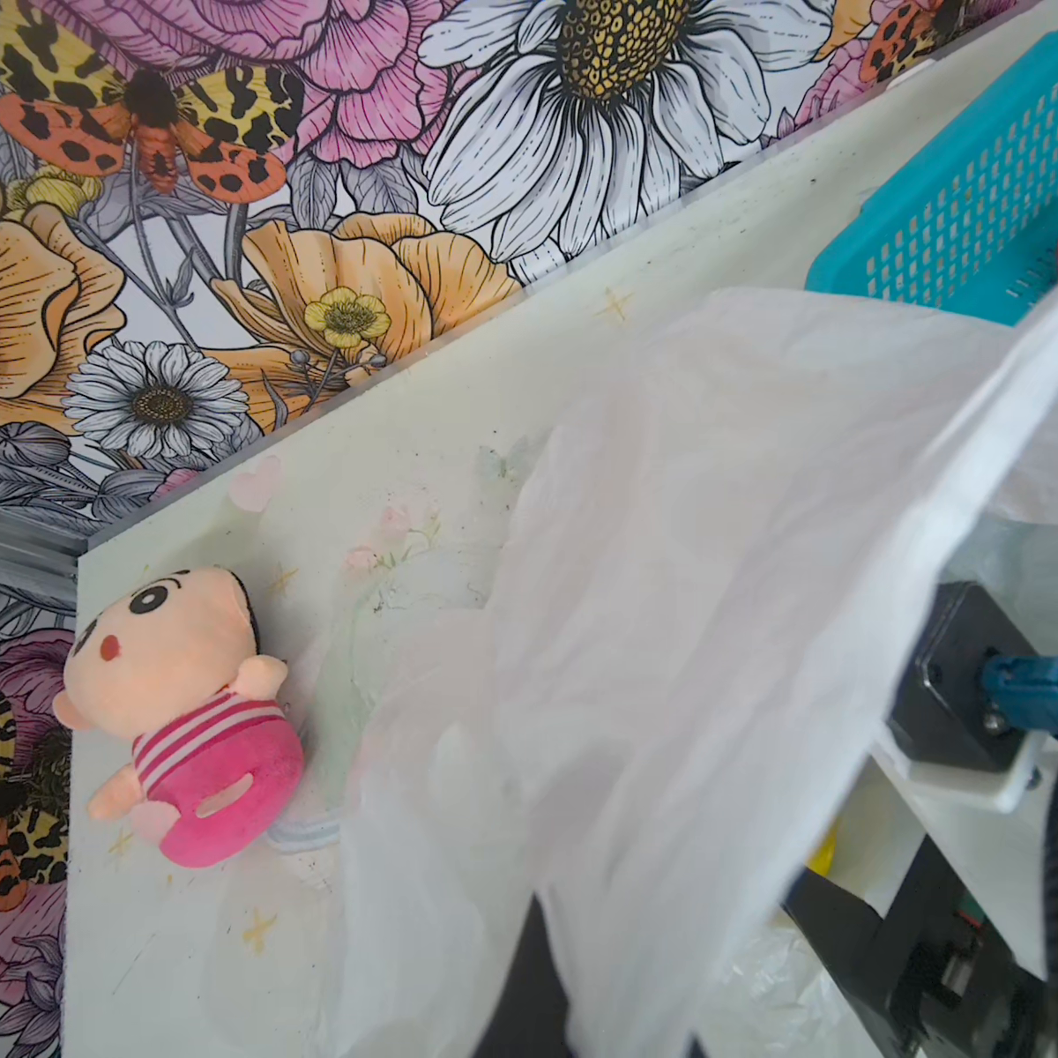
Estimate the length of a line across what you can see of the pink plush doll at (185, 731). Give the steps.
Real size ~ 16.6 cm
Edge pixels: (136, 590), (228, 856)
Size in the image = sqrt((228 - 136)**2 + (856 - 590)**2) = 281 px
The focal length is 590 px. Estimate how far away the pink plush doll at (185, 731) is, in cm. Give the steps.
Distance = focal length * real size / size in the image = 590 * 16.6 / 281 = 34.9 cm
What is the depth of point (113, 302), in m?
0.413
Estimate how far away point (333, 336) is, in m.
0.499
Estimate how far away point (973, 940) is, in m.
0.160
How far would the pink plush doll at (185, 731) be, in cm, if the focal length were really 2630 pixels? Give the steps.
Distance = focal length * real size / size in the image = 2630 * 16.6 / 281 = 155.4 cm
